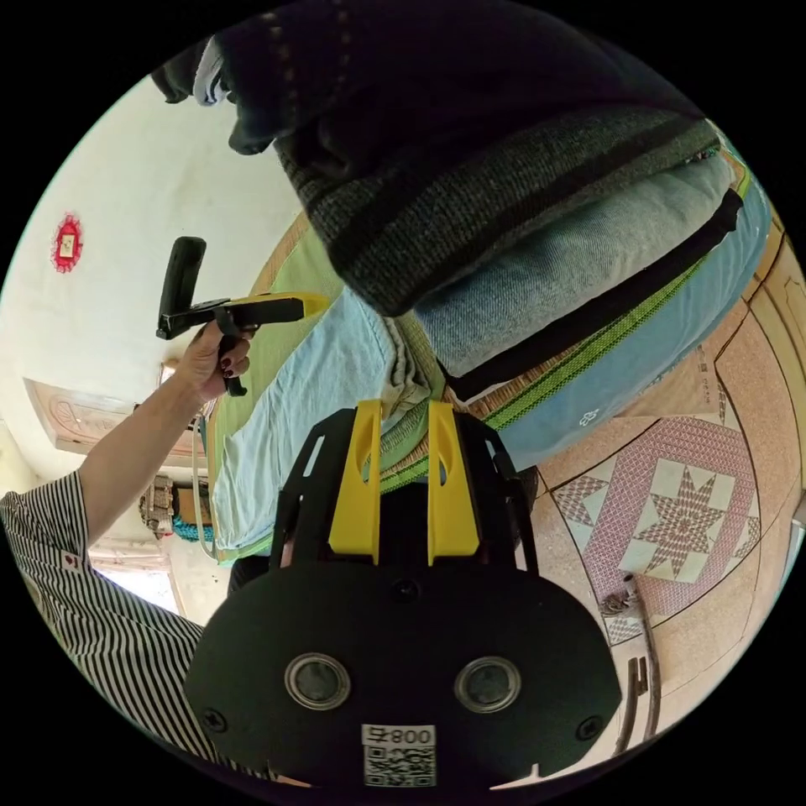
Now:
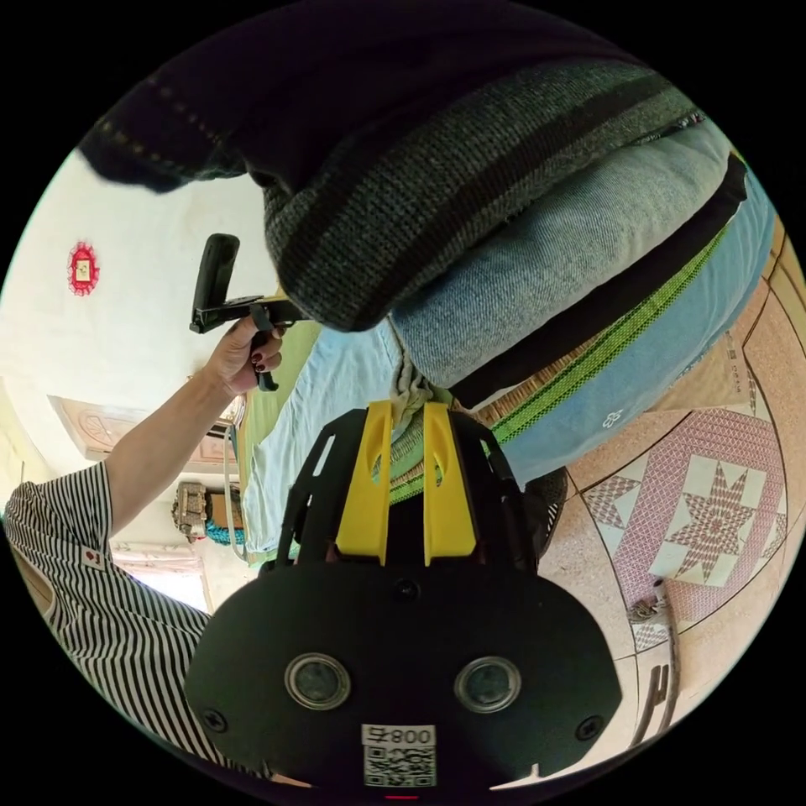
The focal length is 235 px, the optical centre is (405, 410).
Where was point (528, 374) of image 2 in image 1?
[518, 372]
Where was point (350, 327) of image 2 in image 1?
[393, 311]
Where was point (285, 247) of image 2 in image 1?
[344, 227]
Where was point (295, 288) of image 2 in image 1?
[351, 267]
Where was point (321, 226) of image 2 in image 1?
[388, 215]
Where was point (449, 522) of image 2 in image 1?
moved
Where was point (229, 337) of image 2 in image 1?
moved
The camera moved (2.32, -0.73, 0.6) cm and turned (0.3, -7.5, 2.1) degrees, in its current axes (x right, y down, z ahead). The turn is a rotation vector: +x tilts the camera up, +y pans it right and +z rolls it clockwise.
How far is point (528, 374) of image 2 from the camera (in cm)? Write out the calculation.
Match in image 1: (518, 372)
Lens distortion: too large to triangulate
Estimated depth: about 14.5 cm
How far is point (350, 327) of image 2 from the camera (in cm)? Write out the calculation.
Match in image 1: (393, 311)
Lens distortion: small
With the camera's turn undone = (393, 311) rotated by (-0.3, 7.5, -2.1) degrees = (420, 312)
Parallax in x = 420 - 350 = 70 px
Pixels from centre = 420 - 405 = 15 px
Depth = (focal length * move right - pixels from centre * move ahead) / parallax = (235 * 2.32 - 15 * 0.6) / 70 = (545.2 - 9) / 70 = 536.2 / 70 = 7.7 cm
